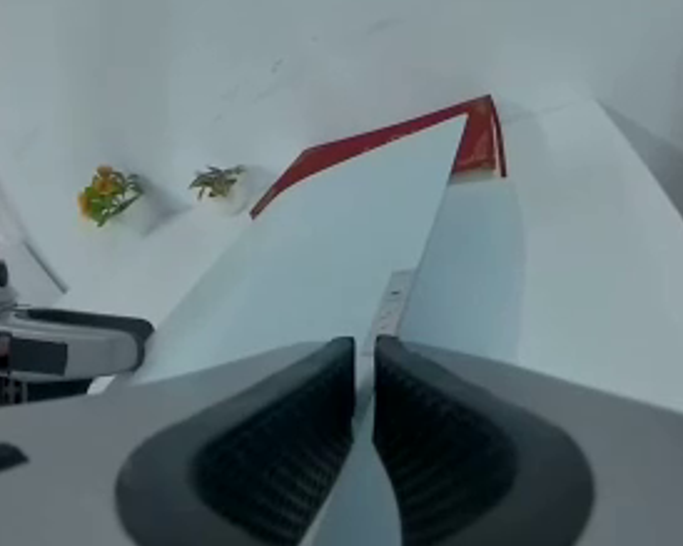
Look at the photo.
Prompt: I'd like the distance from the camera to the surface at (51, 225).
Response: 99.5 centimeters

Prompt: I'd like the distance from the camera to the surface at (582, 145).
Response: 31.6 centimeters

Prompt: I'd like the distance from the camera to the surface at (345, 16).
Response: 37.3 centimeters

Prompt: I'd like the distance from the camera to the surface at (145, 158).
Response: 65.0 centimeters

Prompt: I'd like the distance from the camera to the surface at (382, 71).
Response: 41.0 centimeters

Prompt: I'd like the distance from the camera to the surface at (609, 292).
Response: 21.8 centimeters

